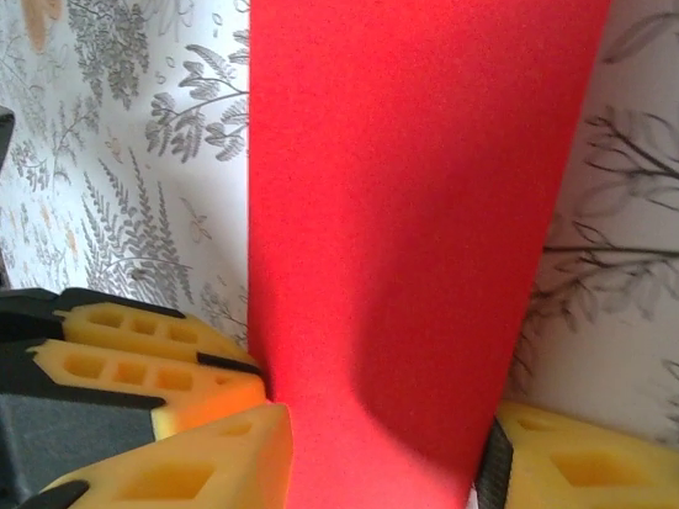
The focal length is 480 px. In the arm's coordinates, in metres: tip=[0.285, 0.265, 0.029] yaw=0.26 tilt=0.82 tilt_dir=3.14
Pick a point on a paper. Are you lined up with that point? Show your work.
Paper: at (412, 166)
Spot straight below the gripper: (424, 398)
Error right in the image ~ -0.004 m
Error up in the image ~ 0.048 m
Image right, in the arm's axes = (cos(yaw), sin(yaw)) = (cos(0.26), sin(0.26)) = (0.966, 0.257)
Image up, in the arm's axes = (-sin(yaw), cos(yaw)) = (-0.257, 0.966)
Move = error right * image right + error up * image up = -0.004 * (0.966, 0.257) + 0.048 * (-0.257, 0.966) = (-0.016, 0.045) m
Goal = tip + move = (0.285, 0.265) + (-0.016, 0.045) = (0.269, 0.310) m
Distance to move = sqrt((-0.016)**2 + 0.045**2) = 0.048 m
Lined up (within 0.02 m)? 0.048 >= 0.02, so no
